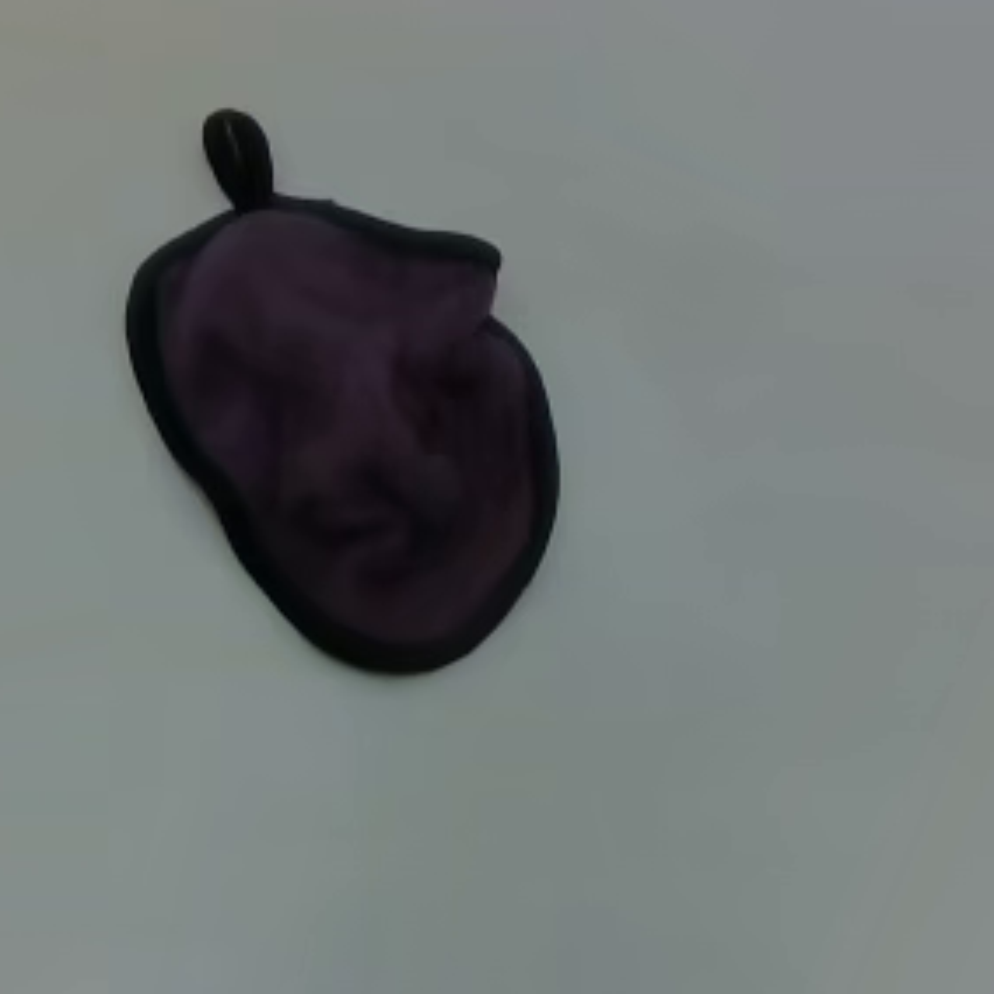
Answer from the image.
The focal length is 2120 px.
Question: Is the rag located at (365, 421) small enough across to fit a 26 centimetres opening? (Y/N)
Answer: Y.

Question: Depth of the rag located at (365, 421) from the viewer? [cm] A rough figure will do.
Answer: 58 centimetres.

